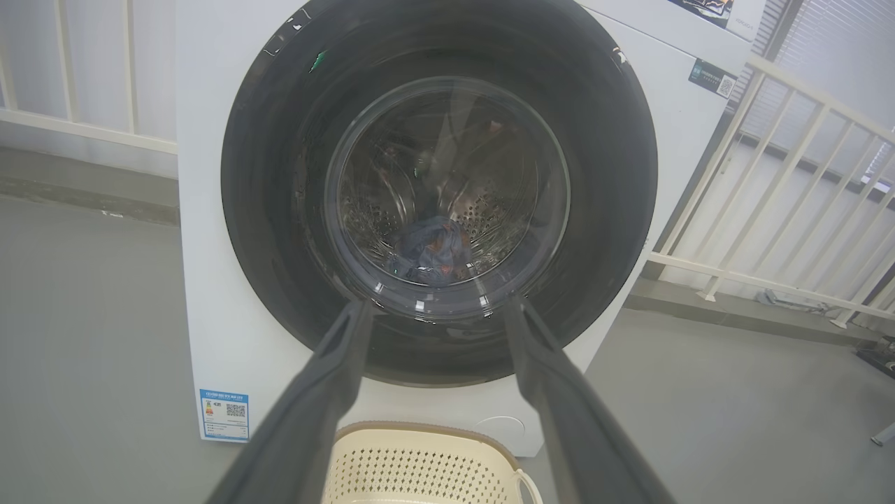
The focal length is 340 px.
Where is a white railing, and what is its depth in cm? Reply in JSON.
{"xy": [819, 281], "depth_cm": 129.6}
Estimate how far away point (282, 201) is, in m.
0.351
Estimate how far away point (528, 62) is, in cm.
32.2
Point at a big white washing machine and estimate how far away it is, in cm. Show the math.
Position in the image: (439, 145)
Edges: (182, 228), (662, 228)
Size in pixels = 662 - 182 = 480 px
True size ≈ 57.6 cm
Distance from the camera = focal length * true size / size in pixels = 340 * 57.6 / 480 = 40.8 cm
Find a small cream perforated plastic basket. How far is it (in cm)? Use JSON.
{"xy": [399, 463], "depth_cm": 50.5}
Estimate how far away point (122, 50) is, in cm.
82.7
